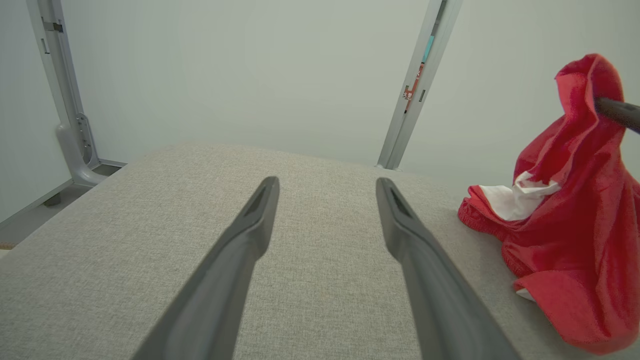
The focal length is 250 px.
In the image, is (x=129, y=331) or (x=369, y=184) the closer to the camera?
(x=129, y=331)

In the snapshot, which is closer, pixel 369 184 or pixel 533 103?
pixel 369 184

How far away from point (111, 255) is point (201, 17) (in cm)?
64.3

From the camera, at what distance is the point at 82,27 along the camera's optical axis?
64.4 centimetres

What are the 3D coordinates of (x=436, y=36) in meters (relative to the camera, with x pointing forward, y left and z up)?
(0.639, -0.309, 0.361)

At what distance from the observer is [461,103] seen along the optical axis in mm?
717

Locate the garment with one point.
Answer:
(565, 215)

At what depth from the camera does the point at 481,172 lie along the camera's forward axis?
2.709 ft

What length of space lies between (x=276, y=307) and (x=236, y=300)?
16.9cm

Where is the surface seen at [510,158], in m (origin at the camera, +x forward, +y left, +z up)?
(0.796, -0.630, 0.047)

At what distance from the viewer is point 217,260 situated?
0.067 meters

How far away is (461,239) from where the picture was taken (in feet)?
1.073

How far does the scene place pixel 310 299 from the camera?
0.222 metres

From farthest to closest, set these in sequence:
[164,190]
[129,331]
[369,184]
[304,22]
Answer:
1. [304,22]
2. [369,184]
3. [164,190]
4. [129,331]

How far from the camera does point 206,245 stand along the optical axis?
0.254 m

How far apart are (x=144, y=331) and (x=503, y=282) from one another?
35.8 centimetres

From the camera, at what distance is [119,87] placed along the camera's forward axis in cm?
72.3

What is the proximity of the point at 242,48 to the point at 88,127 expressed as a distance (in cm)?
60.3
